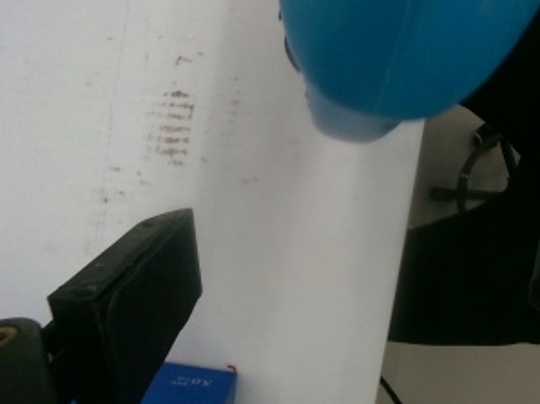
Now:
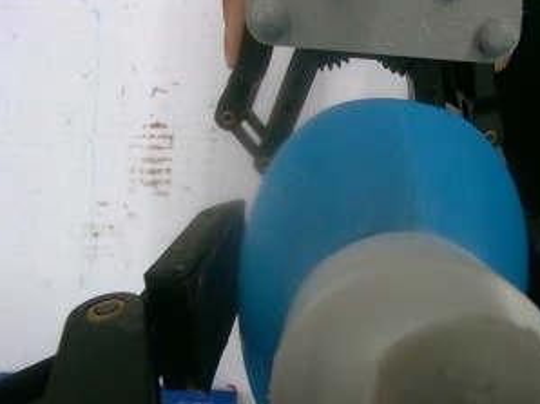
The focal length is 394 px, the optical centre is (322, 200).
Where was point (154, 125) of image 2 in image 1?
[176, 94]
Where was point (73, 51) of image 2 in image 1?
[100, 14]
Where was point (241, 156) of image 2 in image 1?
[260, 132]
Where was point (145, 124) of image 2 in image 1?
[167, 91]
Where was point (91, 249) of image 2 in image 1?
[99, 214]
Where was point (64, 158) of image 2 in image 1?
[80, 120]
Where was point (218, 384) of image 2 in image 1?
[217, 364]
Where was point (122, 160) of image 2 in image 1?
[139, 126]
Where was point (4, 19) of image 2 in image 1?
out of view
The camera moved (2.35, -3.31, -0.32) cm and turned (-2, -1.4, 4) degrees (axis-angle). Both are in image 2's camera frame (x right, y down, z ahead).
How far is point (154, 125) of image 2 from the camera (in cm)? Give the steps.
Match in image 1: (176, 94)
Lens distortion: small
Corrected for the turn = (176, 94) rotated by (2, 1.4, -4) degrees = (178, 90)
Shift in y = 90 - 125 = -35 px
Pixels from centre = 90 - 200 = -110 px
Depth = (focal length * move down - pixels from centre * move ahead) / shift = (394 * (-3.31) - (-110) * (-0.32)) / (-35) = (-1304.14 - 35.2) / (-35) = -1339.34 / (-35) = 38.3 cm
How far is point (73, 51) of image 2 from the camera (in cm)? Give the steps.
Match in image 1: (100, 14)
Lens distortion: small
Corrected for the turn = (100, 14) rotated by (2, 1.4, -4) degrees = (96, 15)
Shift in y = 15 - 51 = -36 px
Pixels from centre = 15 - 200 = -185 px
Depth = (focal length * move down - pixels from centre * move ahead) / shift = (394 * (-3.31) - (-185) * (-0.32)) / (-36) = (-1304.14 - 59.2) / (-36) = -1363.34 / (-36) = 37.9 cm
